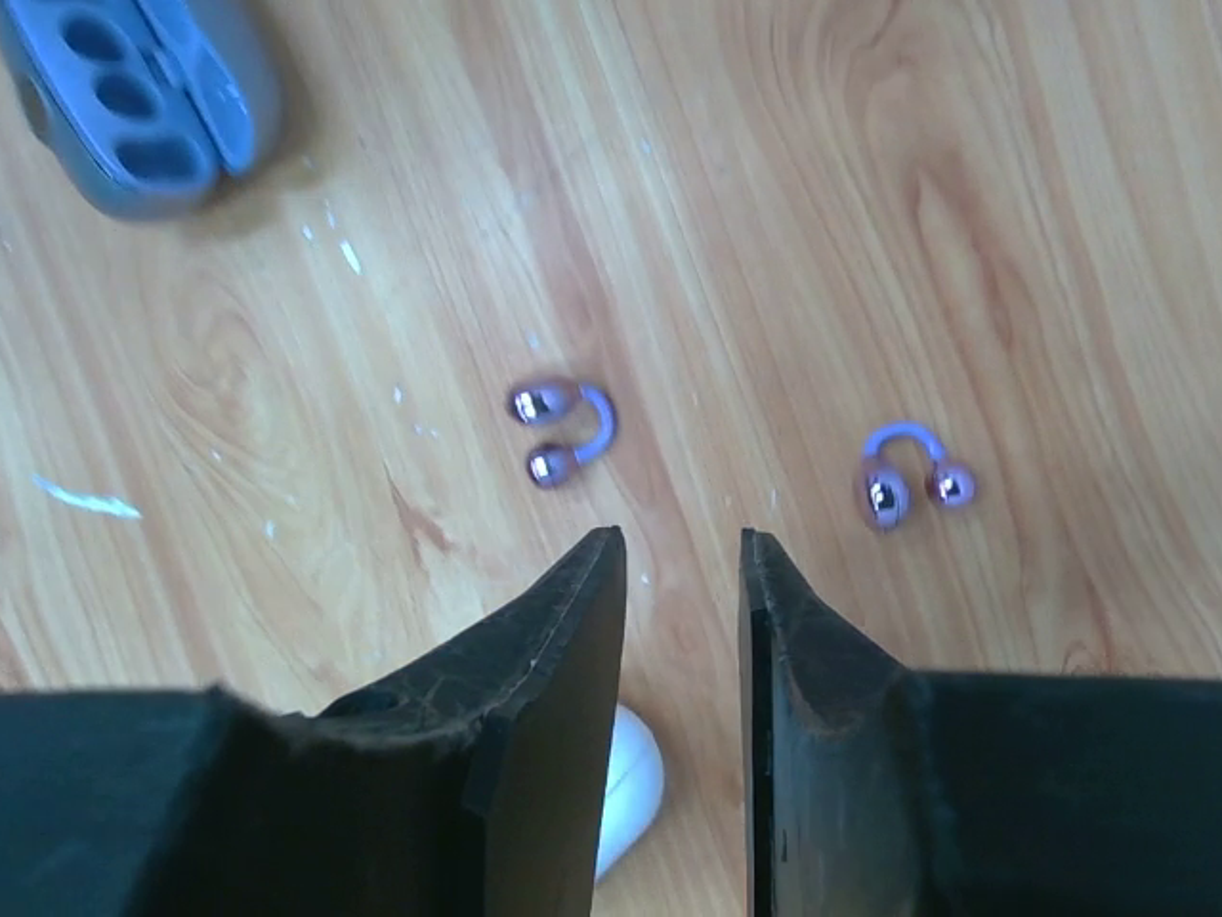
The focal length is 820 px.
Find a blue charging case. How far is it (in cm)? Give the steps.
Location: (147, 77)
Endpoints: (23, 109), (281, 109)
Span in pixels = 281 - 23 = 258 px
Real span: about 5.9 cm
Depth = focal length * real span / span in pixels = 820 * 5.9 / 258 = 18.8 cm
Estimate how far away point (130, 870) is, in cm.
3.3
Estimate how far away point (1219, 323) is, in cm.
19.8
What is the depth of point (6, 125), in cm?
22.1
